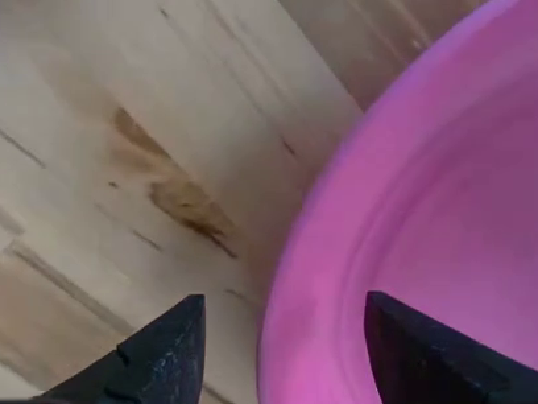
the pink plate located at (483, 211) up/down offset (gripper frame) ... up 2.1 cm
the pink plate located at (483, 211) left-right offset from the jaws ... right 5.6 cm
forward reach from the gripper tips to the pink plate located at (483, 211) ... 1.8 cm
